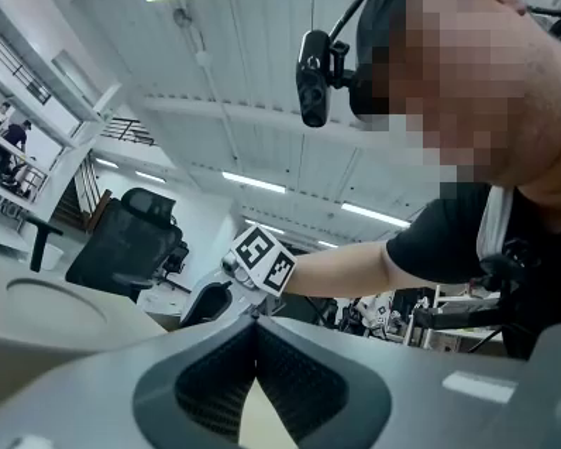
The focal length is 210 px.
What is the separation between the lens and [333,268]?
370 mm

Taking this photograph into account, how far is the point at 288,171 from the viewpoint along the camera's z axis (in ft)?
12.300

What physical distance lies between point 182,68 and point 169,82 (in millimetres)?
411

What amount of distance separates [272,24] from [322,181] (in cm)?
257.9

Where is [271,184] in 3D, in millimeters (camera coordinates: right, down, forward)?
(-147, -670, 3494)

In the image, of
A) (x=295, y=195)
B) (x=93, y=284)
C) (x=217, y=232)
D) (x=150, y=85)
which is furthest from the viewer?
(x=217, y=232)

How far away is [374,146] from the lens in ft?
7.565

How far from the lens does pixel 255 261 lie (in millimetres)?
298

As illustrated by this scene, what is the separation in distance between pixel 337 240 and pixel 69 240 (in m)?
6.186

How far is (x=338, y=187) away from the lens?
3672 mm

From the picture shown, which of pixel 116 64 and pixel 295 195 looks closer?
pixel 116 64

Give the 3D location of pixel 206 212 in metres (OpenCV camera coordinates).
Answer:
(-1.861, -0.294, 5.129)

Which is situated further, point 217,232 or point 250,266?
point 217,232

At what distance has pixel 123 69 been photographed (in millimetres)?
2070

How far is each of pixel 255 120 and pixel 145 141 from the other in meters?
3.988

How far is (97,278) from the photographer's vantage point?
82.5 centimetres

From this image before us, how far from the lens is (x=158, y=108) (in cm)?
264.4

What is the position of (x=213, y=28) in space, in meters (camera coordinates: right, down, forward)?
(-0.601, -1.914, 1.533)

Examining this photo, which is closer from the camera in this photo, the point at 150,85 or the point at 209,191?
the point at 150,85

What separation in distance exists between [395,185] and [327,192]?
1.261 meters

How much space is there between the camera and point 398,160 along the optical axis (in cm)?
236.7

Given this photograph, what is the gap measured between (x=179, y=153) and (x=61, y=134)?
9.078ft

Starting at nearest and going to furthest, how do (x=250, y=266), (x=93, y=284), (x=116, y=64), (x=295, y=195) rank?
(x=250, y=266), (x=93, y=284), (x=116, y=64), (x=295, y=195)
